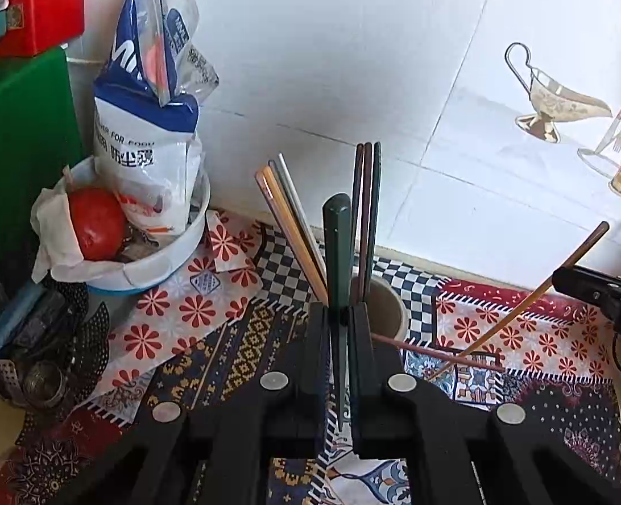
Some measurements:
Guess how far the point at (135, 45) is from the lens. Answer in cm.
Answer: 19.0 centimeters
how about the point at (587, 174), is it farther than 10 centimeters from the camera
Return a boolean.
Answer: true
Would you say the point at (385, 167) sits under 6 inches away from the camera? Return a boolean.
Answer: false
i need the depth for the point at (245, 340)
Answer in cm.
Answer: 37.3 centimeters
